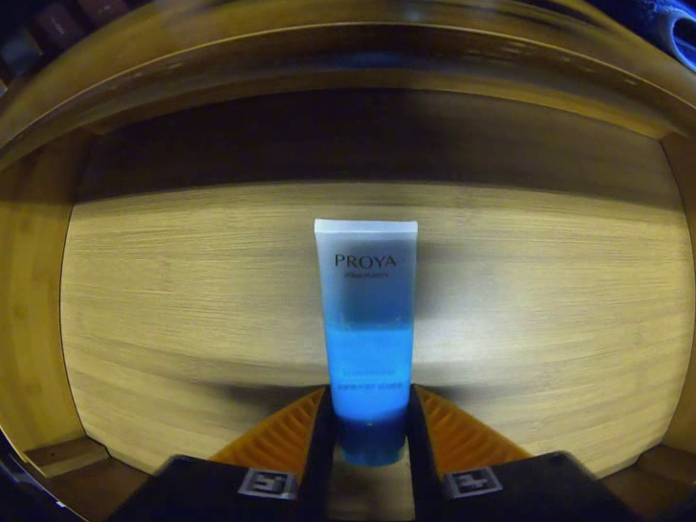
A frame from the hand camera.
Input: Please report the distance between the lens and the open drawer seen at (537, 322). No need to be exact.
Output: 14 cm.
Input: How much distance lies between the open drawer seen at (537, 322) and point (490, 250), point to point? No need to be exact.
Output: 5 cm.
Input: Report the depth value at point (610, 213). No need to be exact.
Output: 13 cm.
Input: how far away is point (160, 283) from the camera in this shot
No need to be exact.
Output: 16 cm.
Input: How far do you reckon point (540, 280) is from point (233, 233)? No need to be exact.
Output: 16 cm.
Input: Camera-to-point (490, 250) range? No need to be exact.
Output: 14 cm.
